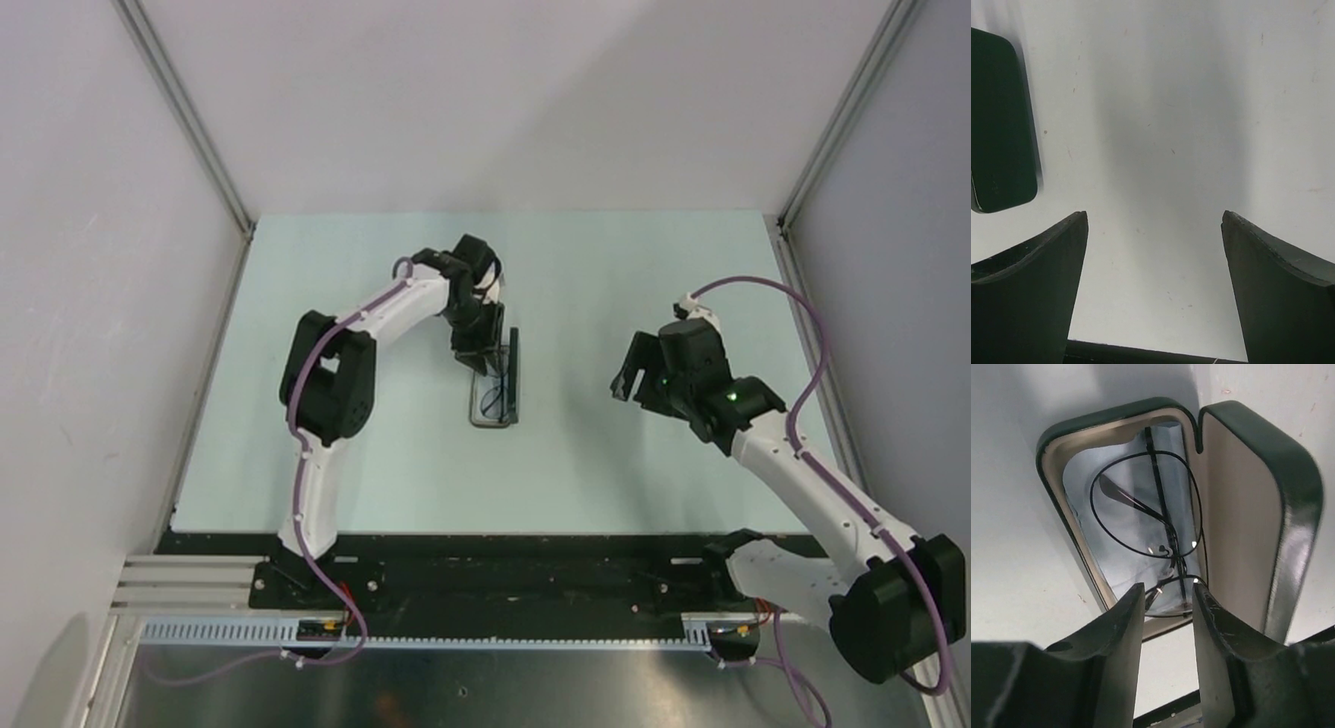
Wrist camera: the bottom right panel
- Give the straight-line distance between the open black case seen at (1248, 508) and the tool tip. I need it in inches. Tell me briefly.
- My estimate: 2.5 inches.
